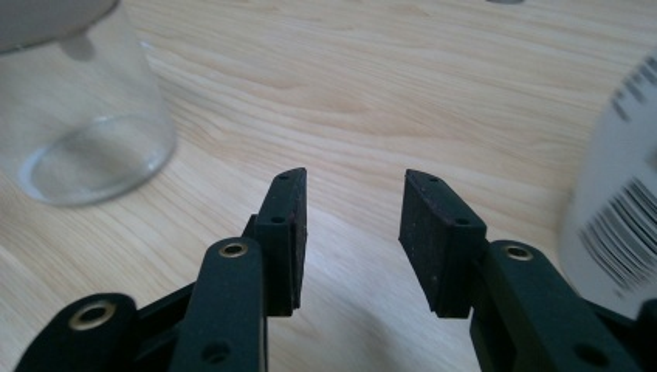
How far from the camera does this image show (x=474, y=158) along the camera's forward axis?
0.181 metres

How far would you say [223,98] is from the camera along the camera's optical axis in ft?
0.719

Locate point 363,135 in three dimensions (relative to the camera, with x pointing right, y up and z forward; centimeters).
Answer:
(2.0, 2.9, 19.4)

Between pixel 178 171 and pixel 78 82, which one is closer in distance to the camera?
pixel 78 82

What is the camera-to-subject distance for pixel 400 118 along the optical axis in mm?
205

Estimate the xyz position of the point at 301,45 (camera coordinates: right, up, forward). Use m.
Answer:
(-0.021, 0.112, 0.268)

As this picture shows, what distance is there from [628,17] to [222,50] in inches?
14.01

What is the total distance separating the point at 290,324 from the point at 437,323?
0.177 feet

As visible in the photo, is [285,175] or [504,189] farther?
[504,189]

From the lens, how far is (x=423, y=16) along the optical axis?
0.305 m

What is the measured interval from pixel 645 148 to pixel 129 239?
19.6 cm

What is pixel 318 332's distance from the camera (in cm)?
12.1

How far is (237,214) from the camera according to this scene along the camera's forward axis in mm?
156

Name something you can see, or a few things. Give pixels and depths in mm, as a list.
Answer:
- carton [619,202]: 114 mm

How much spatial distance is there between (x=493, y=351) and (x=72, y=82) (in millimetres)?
160

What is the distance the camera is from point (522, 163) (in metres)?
0.179

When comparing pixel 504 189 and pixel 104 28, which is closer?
pixel 104 28

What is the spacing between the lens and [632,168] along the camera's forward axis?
110 millimetres
